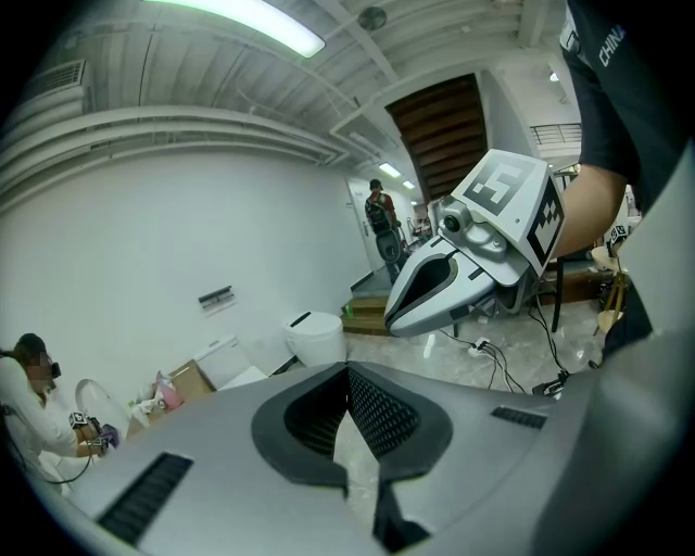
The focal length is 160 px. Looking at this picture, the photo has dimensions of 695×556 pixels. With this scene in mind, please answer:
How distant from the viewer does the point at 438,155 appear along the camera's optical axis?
7.433 feet

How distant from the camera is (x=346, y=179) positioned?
3.121 metres

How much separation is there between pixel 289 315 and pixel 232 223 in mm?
1155

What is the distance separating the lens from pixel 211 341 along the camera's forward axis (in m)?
1.127

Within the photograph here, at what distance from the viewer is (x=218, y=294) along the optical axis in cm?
120.2

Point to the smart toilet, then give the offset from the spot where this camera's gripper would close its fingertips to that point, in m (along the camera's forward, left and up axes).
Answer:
(316, 337), offset (1.261, 0.276, -0.450)

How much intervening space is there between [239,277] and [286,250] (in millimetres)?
640

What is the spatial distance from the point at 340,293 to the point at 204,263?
1826 millimetres

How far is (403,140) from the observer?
212.6 centimetres

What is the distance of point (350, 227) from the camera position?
3.005 metres

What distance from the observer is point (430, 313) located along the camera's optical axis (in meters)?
0.128

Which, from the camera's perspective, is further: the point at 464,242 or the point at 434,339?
the point at 434,339

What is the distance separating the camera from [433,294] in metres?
0.134

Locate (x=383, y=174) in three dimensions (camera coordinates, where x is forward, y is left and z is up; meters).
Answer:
(3.837, -0.956, 2.764)

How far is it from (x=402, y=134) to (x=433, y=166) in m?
0.899

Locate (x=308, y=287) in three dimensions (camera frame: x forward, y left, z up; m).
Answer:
(2.085, 0.496, -0.102)

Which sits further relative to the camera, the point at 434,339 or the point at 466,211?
the point at 434,339

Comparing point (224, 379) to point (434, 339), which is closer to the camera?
point (224, 379)
